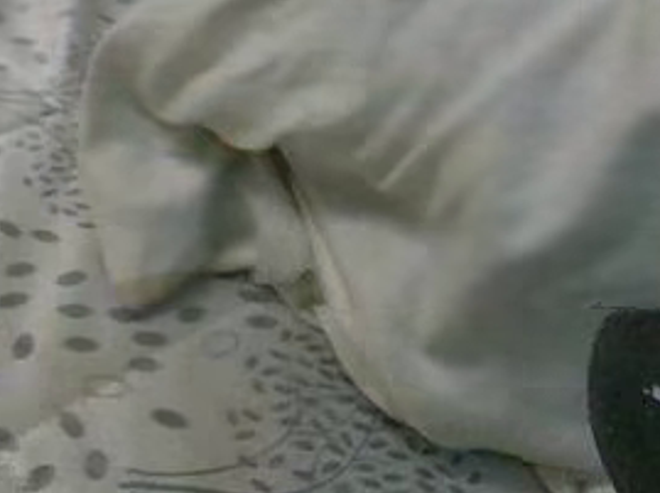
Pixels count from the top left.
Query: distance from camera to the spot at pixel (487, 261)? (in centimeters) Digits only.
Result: 21.8
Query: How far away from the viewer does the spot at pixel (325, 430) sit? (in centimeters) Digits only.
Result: 25.7
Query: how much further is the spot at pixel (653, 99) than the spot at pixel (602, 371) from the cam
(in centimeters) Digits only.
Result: 9.4
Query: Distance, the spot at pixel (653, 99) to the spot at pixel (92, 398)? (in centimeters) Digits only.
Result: 14.5
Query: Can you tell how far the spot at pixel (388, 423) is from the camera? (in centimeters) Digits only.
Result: 26.5
